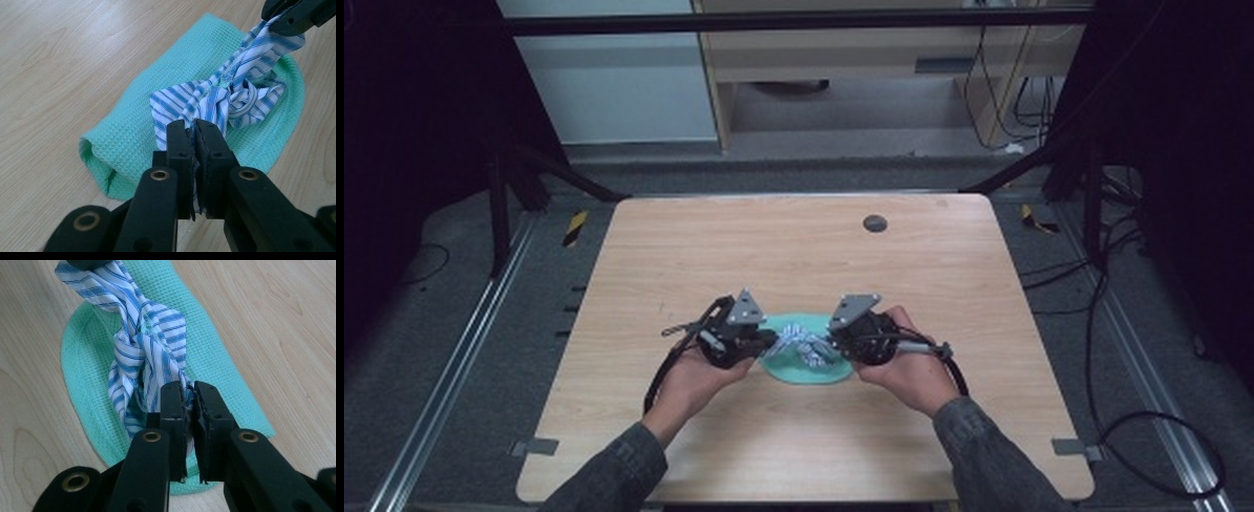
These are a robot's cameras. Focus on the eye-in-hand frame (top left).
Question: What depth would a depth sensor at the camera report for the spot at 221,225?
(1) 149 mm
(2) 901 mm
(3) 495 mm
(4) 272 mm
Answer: 1

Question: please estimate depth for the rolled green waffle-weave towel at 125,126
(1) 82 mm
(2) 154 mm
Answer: 2

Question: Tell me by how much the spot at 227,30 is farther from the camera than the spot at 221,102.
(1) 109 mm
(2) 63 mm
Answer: 2

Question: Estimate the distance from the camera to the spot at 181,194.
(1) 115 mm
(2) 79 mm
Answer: 2

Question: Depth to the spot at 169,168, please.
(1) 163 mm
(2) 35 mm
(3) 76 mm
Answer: 3

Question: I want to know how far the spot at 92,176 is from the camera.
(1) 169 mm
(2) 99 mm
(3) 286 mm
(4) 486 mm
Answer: 1

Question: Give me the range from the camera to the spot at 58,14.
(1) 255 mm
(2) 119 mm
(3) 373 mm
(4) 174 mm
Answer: 1

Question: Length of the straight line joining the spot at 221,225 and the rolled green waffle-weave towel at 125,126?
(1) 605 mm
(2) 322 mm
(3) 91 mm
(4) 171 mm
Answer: 3

